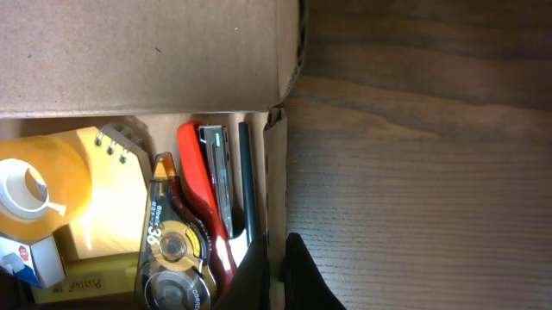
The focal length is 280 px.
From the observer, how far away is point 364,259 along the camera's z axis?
18.2 cm

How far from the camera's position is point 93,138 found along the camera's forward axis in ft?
0.506

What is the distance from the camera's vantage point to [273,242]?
0.288 feet

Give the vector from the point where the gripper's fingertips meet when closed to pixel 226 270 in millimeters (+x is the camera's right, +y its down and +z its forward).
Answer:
(-26, 31, 62)

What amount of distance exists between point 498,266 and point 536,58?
0.423 ft

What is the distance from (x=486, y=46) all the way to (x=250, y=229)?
0.170m

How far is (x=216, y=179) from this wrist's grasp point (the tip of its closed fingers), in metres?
0.069

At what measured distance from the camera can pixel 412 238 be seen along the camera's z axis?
0.584 ft

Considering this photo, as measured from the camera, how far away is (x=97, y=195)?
0.160m

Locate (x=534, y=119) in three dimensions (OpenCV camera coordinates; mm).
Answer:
(153, -20, 163)

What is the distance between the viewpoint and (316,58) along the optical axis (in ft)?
0.532

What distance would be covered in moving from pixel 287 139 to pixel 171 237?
0.278 ft

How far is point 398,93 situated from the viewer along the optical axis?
0.163m

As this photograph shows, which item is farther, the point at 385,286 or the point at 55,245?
the point at 385,286

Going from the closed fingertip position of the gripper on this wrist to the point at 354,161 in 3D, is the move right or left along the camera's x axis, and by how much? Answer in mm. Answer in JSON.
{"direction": "right", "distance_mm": 50}

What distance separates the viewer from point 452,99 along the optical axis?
6.40 inches

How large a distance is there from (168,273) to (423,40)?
0.631 ft

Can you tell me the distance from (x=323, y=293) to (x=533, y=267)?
0.655 feet

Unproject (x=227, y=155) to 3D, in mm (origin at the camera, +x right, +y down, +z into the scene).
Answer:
(-25, 1, 154)

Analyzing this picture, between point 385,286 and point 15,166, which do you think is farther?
point 385,286

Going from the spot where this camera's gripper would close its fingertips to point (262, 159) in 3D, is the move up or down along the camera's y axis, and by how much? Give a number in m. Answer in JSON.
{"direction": "up", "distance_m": 0.031}

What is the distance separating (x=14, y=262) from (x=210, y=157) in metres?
0.124

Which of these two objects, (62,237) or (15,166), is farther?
(62,237)

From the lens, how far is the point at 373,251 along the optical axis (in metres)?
0.181

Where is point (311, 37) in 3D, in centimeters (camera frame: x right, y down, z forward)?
(2.2, -6.7, 16.0)
